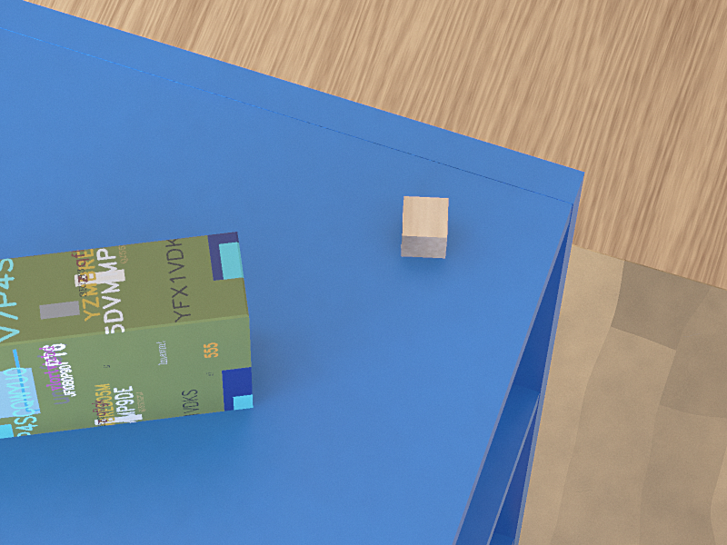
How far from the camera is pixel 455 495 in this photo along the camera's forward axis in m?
1.170

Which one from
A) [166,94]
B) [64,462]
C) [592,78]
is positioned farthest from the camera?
[592,78]

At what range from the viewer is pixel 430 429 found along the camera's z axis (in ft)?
3.883

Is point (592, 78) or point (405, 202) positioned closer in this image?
point (405, 202)

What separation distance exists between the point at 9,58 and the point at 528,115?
143.4cm

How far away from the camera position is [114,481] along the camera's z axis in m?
1.170

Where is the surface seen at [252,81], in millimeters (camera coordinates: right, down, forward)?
(-49, -84, 1257)

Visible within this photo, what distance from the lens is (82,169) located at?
1.236 metres

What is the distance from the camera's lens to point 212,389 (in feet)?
3.818

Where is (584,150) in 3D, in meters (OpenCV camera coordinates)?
(0.204, -0.113, 2.644)

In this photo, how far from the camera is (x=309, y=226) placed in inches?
48.25

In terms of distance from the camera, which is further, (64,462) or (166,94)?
(166,94)

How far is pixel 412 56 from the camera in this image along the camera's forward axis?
268.7cm

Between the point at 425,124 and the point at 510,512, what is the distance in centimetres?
36.3

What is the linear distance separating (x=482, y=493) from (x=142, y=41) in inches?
11.21

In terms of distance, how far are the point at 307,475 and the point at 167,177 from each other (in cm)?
15.2

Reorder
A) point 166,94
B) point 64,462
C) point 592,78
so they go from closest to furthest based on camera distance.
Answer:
point 64,462 → point 166,94 → point 592,78

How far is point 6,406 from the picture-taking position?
45.30 inches

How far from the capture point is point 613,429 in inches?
72.51

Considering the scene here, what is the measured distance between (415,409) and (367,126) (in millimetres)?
136

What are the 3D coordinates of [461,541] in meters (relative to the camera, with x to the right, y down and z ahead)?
(0.047, 0.129, 1.370)

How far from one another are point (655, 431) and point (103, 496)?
0.735 m

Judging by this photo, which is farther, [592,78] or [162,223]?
[592,78]
